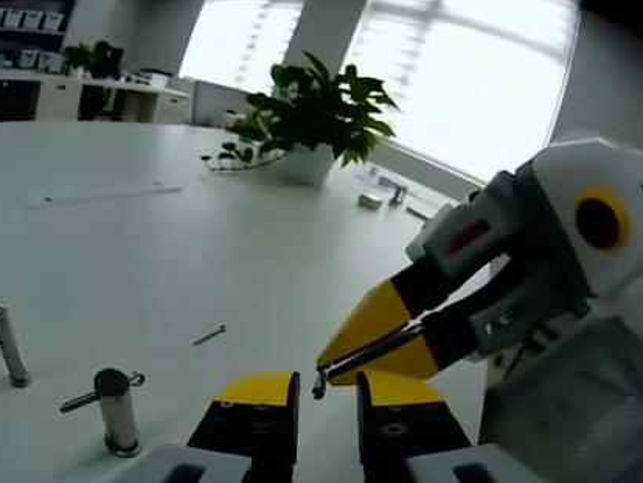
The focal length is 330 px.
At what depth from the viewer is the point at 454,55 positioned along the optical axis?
2.114 m

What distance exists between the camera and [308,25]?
259.0cm

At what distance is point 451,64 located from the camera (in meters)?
2.143

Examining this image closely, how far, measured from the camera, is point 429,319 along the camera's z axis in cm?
14.0

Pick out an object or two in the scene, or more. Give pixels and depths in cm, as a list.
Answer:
- spare cotter pin [210,336]: 27.7 cm
- fitted cotter pin [86,399]: 11.6 cm

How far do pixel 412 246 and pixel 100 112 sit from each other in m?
4.066

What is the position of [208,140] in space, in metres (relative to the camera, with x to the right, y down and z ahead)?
(-0.388, -0.345, 1.048)

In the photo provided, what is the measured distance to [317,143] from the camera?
80.6 cm

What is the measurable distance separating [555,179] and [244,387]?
143 millimetres

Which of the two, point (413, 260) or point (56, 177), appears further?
point (56, 177)

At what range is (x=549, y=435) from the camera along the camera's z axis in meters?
0.204

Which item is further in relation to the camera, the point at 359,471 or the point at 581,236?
the point at 359,471

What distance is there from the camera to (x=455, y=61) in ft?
6.956

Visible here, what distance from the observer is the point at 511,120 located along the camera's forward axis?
201.9 centimetres

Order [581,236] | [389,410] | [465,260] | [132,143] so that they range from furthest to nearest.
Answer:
[132,143] > [465,260] > [581,236] > [389,410]

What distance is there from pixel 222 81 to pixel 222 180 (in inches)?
127.47

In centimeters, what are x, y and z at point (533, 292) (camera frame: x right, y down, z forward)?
(10.4, 2.6, 13.7)

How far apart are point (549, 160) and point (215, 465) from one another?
0.511 ft
